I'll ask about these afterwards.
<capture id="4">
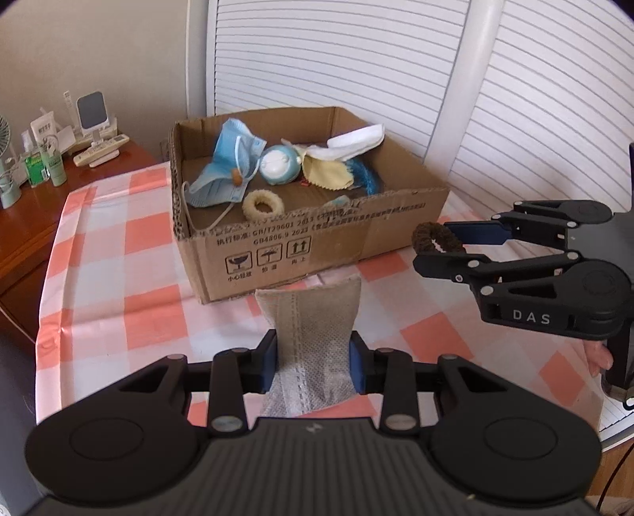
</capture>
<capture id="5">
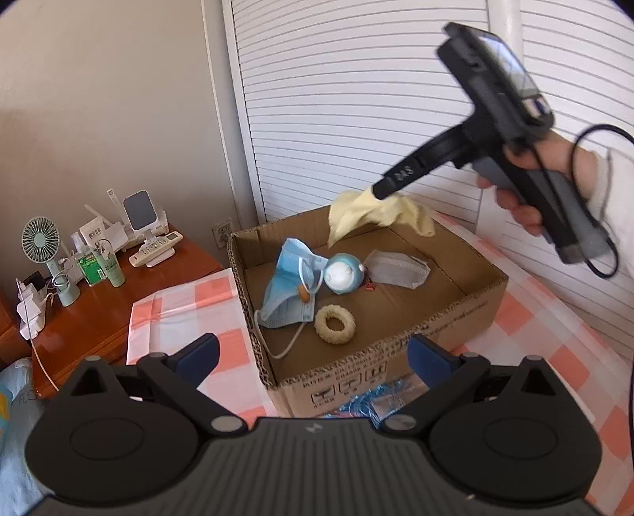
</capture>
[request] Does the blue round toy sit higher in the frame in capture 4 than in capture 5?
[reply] yes
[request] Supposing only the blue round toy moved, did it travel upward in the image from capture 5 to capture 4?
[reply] yes
